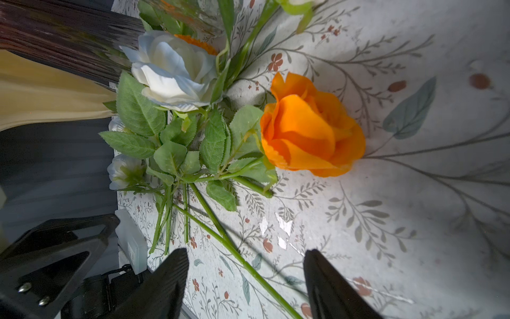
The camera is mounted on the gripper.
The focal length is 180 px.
TCP line-up move for the orange rose located at (312, 137) (cm): right 3.4; up 5.4
distance, fingertips to the stem located at (268, 194) (cm): 8.2
